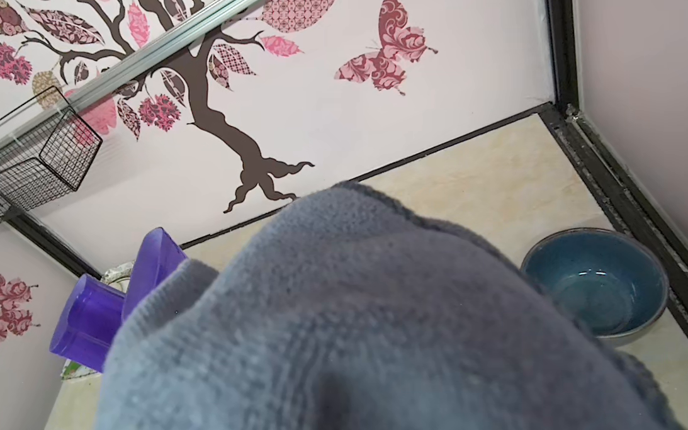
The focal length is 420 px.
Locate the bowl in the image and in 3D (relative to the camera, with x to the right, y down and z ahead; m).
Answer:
(595, 282), at (0.318, 0.081, 0.593)

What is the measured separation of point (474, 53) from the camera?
812mm

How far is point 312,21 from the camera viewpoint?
0.753 meters

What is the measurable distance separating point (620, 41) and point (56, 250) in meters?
1.243

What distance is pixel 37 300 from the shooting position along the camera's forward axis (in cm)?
96.4

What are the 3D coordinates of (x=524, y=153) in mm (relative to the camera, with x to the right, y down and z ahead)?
(316, -103, 811)

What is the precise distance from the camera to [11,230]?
37.42 inches

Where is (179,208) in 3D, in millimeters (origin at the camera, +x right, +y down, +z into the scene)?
(-406, -17, 989)

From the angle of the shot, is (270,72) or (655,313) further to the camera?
(270,72)

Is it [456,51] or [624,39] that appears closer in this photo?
[624,39]

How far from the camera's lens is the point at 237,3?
27.98 inches

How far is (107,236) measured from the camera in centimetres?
103.5

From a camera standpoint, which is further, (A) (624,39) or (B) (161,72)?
(B) (161,72)

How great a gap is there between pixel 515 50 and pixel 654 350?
51.0 centimetres

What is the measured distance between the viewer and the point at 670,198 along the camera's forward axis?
0.652 metres

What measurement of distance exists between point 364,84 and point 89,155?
59.9 cm

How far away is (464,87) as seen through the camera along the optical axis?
0.850 meters

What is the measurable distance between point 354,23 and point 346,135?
0.209m

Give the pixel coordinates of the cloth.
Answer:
(384, 403)
